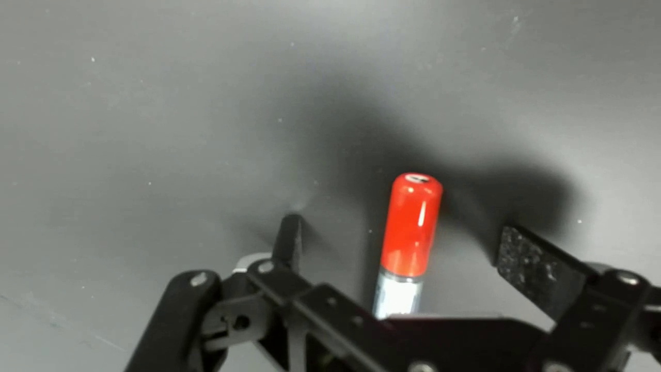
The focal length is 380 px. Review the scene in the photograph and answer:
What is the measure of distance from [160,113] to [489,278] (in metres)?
0.153

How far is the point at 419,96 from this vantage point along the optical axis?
0.141m

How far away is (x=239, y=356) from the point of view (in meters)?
0.190

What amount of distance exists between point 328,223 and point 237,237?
0.134 feet

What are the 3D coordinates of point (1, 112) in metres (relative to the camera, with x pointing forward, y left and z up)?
(0.157, 0.137, 0.031)

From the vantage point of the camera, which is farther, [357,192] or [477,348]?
[357,192]

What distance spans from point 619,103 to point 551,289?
0.233 ft

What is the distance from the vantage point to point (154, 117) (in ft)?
0.500

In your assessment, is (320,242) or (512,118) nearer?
(512,118)

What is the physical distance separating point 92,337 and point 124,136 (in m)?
0.111

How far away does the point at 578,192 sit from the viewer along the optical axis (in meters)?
0.148

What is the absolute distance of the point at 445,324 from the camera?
94 mm

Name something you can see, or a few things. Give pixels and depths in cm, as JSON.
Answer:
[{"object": "marker", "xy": [411, 225], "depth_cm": 14.3}]

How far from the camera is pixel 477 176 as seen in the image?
149 millimetres

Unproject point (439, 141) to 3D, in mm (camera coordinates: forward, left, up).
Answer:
(146, -41, 18)

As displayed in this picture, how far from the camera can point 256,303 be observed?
0.109m

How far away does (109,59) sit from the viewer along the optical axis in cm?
14.6

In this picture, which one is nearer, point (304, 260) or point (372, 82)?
point (372, 82)
